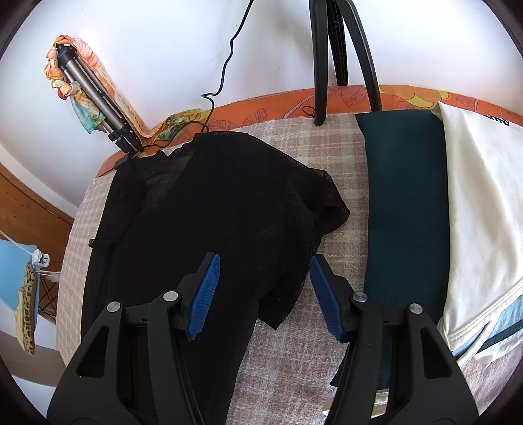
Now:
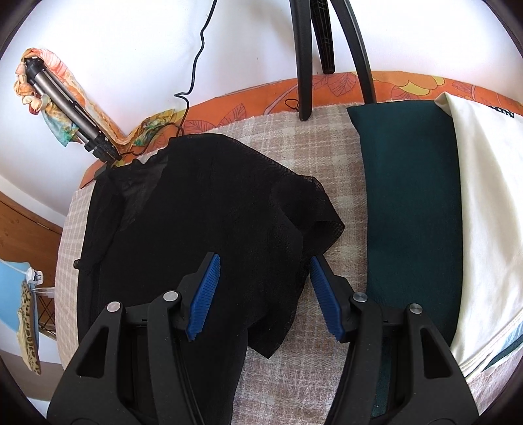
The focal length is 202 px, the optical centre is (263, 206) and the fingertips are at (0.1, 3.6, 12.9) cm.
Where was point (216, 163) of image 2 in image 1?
[239, 157]
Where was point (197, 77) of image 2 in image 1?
[226, 80]
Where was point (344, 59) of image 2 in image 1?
[355, 72]
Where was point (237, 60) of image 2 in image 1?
[261, 69]
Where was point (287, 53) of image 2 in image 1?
[306, 65]
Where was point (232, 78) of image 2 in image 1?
[255, 84]
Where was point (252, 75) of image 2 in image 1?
[274, 83]
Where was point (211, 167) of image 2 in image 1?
[234, 159]
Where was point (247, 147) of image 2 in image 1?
[267, 145]
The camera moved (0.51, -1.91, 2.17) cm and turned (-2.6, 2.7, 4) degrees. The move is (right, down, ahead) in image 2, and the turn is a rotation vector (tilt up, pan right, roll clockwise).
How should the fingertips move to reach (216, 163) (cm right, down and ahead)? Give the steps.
In image 1: (239, 157)
Lens distortion: small
Without the rotation = (239, 157) rotated by (2.6, -2.7, -4) degrees = (225, 149)
Shift in y = 149 - 163 = -14 px
Pixels from centre = 149 - 206 = -57 px
Depth = (focal length * move down - pixels from centre * move ahead) / shift = (202 * (-1.91) - (-57) * 2.17) / (-14) = (-385.82 - (-123.69)) / (-14) = -262.13 / (-14) = 18.7 cm
Right of the camera ≈ -4.5 cm
Down from the camera ≈ -4.1 cm
Offset = (right, down, depth) - fingertips = (-4.5, -4.1, 18.7) - (0.1, 3.6, 12.9) = (-4.6, -7.7, 5.8) cm
Between the fingers? no
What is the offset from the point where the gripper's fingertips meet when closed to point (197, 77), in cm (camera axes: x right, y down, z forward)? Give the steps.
In image 1: (226, 80)
Lens distortion: too large to triangulate
Estimated depth ≈ 23.2 cm
Right of the camera ≈ -9.4 cm
Down from the camera ≈ -18.3 cm
Offset = (right, down, depth) - fingertips = (-9.4, -18.3, 23.2) - (0.1, 3.6, 12.9) = (-9.5, -21.9, 10.3) cm
Between the fingers? no
